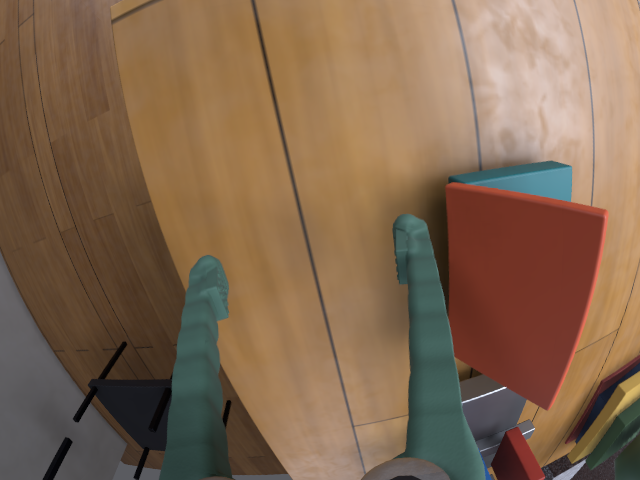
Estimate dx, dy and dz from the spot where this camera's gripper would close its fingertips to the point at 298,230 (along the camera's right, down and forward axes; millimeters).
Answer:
(-9, -15, 49)

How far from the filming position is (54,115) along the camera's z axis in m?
0.994

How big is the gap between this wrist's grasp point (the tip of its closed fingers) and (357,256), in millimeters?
68

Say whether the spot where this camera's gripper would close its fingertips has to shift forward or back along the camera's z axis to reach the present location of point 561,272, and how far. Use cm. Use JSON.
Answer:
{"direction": "back", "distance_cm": 5.0}

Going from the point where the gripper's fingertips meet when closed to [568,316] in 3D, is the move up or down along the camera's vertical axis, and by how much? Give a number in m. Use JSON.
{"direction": "down", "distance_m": 0.033}

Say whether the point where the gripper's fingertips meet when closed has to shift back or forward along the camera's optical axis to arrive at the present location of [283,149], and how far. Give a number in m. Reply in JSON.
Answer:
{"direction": "forward", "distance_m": 0.027}

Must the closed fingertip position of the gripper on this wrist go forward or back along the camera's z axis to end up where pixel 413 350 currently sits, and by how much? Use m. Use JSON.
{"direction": "back", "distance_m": 0.096}

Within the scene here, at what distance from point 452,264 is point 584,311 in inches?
3.72

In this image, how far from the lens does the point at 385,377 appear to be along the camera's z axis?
0.925ft

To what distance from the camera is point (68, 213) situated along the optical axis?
3.858 feet

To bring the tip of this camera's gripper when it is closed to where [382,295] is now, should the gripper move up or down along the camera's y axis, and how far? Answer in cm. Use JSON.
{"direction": "down", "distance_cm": 3.7}

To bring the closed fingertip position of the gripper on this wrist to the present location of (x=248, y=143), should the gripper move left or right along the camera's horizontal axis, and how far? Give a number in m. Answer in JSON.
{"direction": "left", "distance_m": 0.041}

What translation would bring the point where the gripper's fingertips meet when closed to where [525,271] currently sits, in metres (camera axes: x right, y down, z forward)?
(0.120, 0.009, -0.029)

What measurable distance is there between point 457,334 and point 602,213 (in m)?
0.143

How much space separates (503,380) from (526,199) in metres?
0.133

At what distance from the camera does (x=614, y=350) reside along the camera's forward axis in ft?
1.031

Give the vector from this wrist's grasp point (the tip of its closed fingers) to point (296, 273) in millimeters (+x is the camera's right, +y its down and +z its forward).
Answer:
(-11, 18, 62)

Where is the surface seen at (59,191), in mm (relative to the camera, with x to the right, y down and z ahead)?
(-1286, -239, 1132)

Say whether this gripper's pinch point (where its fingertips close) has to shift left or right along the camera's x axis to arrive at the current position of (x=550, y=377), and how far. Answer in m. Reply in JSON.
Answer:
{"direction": "right", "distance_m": 0.150}

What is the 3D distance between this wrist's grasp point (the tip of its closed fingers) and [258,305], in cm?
9.5
